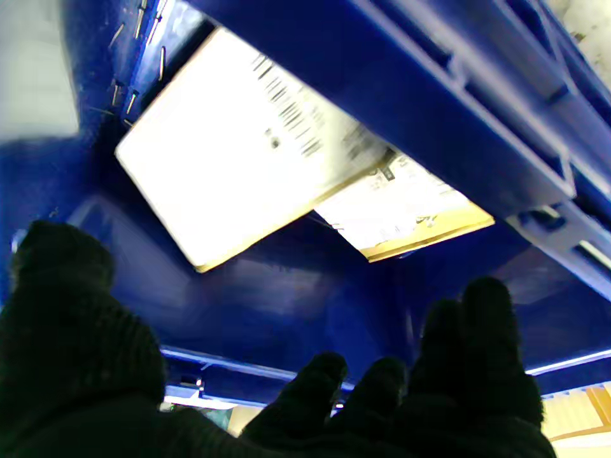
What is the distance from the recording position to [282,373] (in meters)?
0.21

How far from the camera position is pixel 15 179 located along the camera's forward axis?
0.11 metres

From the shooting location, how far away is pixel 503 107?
0.191 ft

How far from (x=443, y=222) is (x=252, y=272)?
134mm

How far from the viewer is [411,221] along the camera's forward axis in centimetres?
23.4

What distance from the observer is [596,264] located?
0.267ft

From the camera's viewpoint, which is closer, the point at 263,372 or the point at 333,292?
the point at 263,372

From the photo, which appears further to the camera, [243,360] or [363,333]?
[363,333]

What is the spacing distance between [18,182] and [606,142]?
0.519 ft

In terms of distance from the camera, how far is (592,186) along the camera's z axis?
0.07m

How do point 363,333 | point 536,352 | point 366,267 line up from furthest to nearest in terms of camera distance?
point 366,267 > point 363,333 > point 536,352

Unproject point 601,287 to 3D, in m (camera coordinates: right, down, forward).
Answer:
(0.082, 0.016, 0.088)

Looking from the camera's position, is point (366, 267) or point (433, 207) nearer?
point (433, 207)

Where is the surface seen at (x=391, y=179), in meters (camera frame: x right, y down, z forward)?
(0.052, -0.029, 0.204)

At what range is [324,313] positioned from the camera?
9.94 inches

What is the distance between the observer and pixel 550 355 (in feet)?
0.61

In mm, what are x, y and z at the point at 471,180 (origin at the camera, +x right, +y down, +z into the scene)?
(30, -9, 61)

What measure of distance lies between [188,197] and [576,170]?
0.17 m

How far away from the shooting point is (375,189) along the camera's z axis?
0.698 feet

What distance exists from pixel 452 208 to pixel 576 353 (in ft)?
0.35

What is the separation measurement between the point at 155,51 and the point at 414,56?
18.6cm

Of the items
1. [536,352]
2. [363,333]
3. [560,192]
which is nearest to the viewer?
[560,192]

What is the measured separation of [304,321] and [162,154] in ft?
0.45
